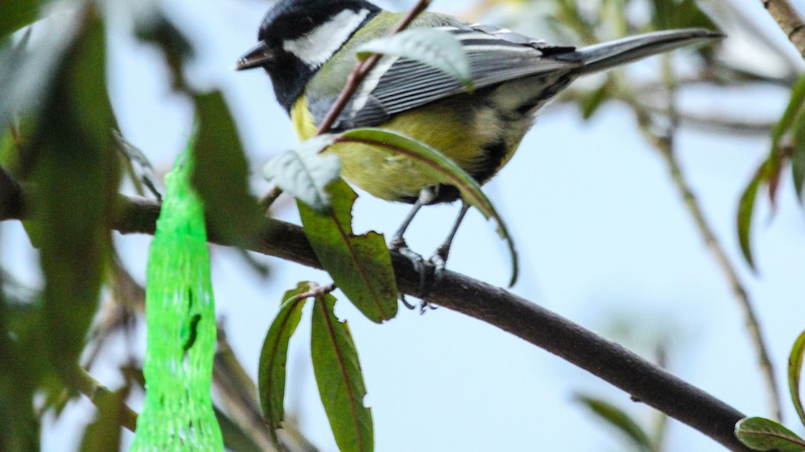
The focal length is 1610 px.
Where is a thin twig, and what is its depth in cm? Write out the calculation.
Position in the image: (718, 258)
Edge pixels: (634, 105), (781, 419)
Span in pixels = sqrt((781 - 634)^2 + (419 - 105)^2) = 347 px
Real span: about 10.0 cm
Distance = focal length * real span / span in pixels = 1610 * 10.0 / 347 = 46.4 cm
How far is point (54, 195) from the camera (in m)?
0.257
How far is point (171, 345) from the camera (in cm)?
34.6
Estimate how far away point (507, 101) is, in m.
0.514
